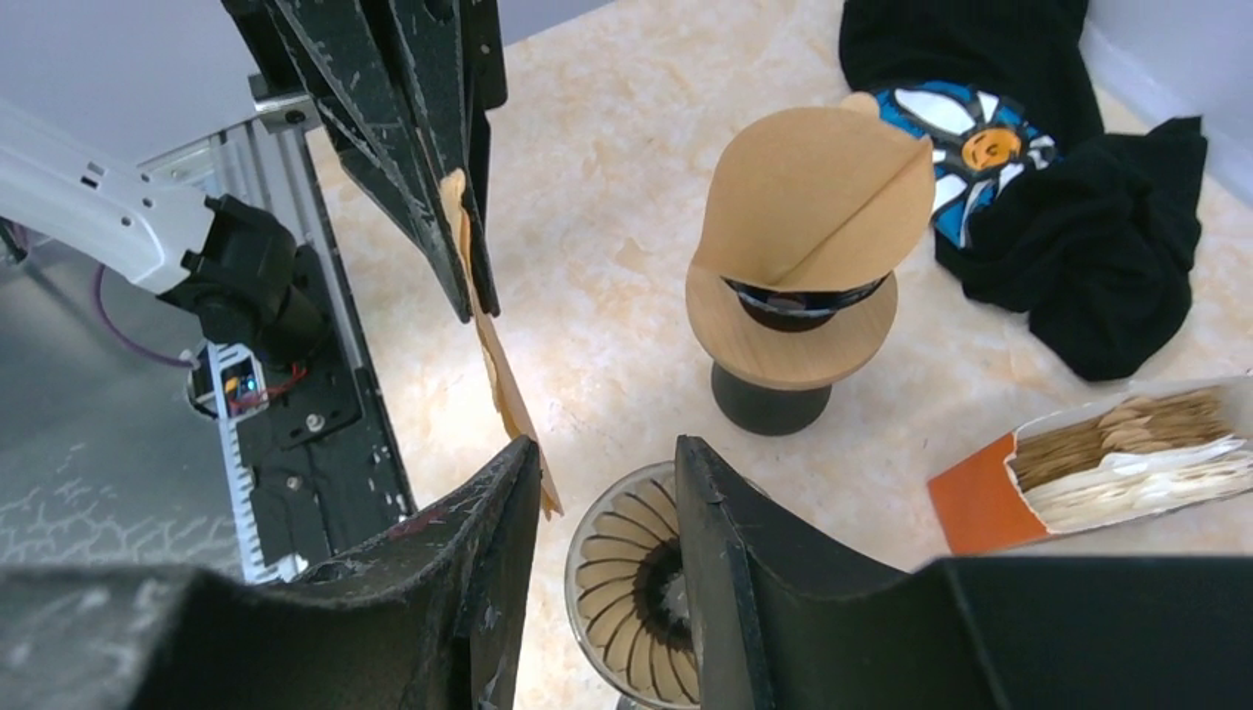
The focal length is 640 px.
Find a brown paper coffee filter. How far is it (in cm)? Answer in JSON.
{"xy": [823, 178], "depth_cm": 32.1}
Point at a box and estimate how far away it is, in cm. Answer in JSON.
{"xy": [989, 521], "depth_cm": 36.3}
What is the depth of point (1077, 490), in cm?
34.5
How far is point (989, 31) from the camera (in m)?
0.58
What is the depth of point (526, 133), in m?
0.65
